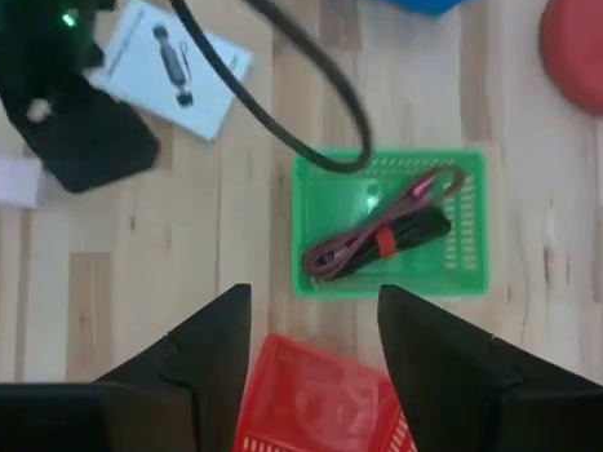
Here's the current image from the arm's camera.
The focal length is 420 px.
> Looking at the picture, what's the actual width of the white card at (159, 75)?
7.5 centimetres.
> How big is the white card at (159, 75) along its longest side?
11.7 centimetres.
